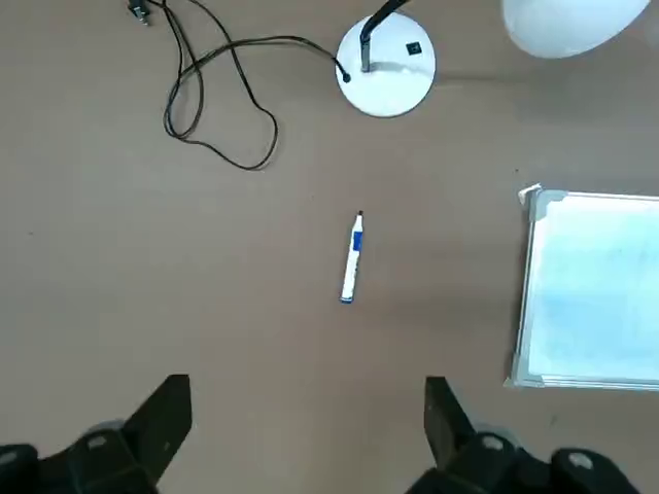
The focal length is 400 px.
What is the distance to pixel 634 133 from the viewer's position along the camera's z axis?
0.579 metres

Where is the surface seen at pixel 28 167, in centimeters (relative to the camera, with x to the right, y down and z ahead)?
(-44.5, -12.6, 58.1)

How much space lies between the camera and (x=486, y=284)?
1.972 feet

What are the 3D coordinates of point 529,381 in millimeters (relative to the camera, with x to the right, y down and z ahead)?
(299, 194, 598)

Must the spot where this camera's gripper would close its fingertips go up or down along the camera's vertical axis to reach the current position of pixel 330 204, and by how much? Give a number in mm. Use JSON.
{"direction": "up", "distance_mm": 122}

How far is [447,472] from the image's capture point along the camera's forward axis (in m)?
0.080

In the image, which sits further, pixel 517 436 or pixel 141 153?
pixel 517 436

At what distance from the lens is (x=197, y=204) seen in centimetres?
58.8

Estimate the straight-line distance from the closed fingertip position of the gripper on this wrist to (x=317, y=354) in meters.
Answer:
0.466

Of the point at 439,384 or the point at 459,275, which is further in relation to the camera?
the point at 459,275

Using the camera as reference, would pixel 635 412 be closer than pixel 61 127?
No

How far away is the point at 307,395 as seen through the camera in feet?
2.023

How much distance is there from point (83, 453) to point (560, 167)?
654 millimetres

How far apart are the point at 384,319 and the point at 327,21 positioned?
0.441m

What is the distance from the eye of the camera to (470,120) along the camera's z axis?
577 millimetres

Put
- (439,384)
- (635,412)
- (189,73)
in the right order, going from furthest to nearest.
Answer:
1. (635,412)
2. (189,73)
3. (439,384)

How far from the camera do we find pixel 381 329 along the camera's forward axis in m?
0.607

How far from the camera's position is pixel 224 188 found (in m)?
0.586

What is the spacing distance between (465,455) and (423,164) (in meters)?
0.533

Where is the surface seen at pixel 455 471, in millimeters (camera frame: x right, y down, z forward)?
(26, 45, 81)

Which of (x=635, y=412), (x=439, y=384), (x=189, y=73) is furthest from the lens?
(x=635, y=412)

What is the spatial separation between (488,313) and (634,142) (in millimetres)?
328

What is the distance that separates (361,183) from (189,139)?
258 mm

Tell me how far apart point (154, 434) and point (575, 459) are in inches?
4.23

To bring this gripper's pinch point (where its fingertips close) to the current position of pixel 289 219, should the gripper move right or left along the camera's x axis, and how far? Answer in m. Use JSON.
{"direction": "left", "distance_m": 0.053}

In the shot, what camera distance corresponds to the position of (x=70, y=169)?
0.582 meters

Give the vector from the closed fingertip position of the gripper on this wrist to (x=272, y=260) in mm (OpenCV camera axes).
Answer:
(-79, -38, 440)
